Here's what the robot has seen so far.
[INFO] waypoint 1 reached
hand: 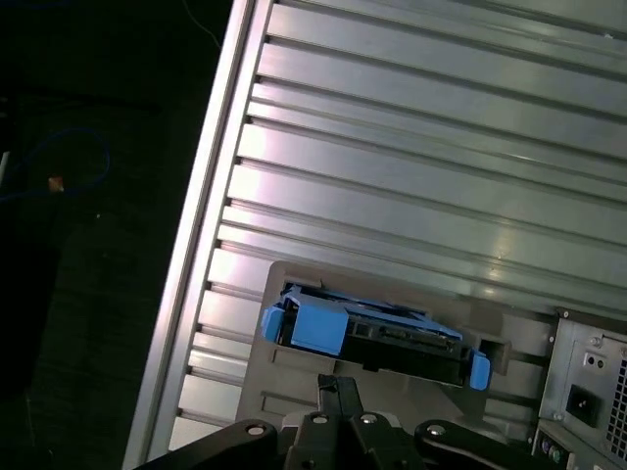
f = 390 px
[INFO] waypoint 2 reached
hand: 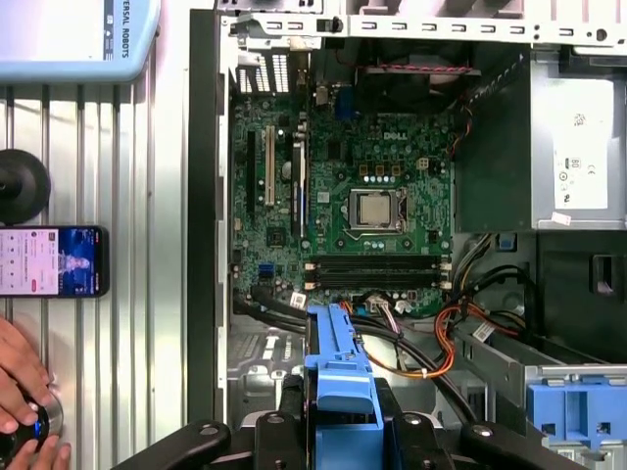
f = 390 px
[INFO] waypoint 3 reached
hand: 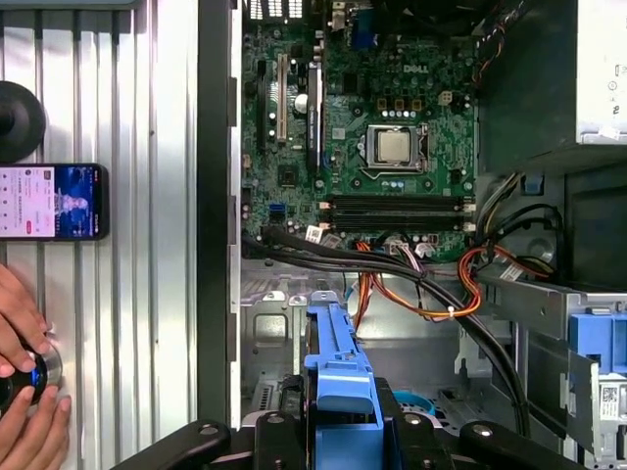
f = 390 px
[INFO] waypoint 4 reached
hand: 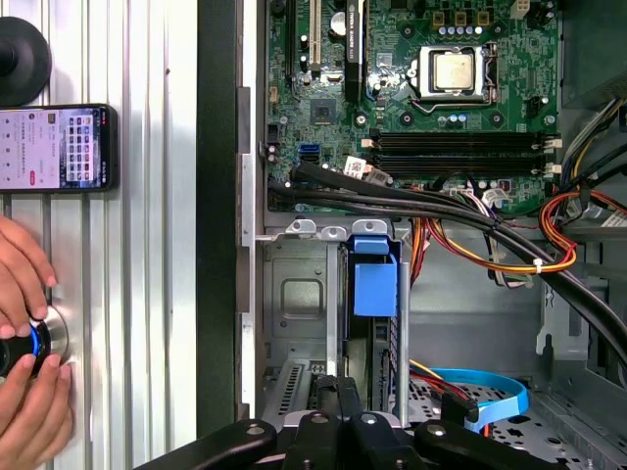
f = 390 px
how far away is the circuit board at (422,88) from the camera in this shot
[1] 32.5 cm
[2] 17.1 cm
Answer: [1]
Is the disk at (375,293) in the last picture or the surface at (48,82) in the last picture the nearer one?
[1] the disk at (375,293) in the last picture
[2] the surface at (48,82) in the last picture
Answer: [1]
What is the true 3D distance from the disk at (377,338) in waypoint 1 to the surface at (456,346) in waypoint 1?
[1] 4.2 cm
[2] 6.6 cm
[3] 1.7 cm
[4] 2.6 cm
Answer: [1]
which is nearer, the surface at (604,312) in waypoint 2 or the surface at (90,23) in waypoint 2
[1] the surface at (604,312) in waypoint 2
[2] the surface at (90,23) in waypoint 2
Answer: [1]
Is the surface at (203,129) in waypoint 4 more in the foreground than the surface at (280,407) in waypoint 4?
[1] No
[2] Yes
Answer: [2]
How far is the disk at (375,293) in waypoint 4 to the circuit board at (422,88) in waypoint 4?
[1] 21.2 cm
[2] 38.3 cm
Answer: [1]
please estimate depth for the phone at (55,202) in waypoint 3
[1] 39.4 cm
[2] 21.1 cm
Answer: [1]
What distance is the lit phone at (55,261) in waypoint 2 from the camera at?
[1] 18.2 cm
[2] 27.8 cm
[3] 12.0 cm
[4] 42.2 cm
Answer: [4]
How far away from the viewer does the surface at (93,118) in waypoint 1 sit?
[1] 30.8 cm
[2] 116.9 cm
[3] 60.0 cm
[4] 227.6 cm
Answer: [2]
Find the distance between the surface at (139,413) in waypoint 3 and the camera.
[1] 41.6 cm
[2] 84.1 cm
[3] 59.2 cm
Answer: [1]
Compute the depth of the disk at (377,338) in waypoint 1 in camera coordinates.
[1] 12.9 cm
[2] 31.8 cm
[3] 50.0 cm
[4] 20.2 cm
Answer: [4]
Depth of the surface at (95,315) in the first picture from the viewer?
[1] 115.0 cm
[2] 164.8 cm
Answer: [1]
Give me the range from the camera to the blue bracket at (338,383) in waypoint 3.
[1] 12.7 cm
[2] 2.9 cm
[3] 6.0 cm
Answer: [1]
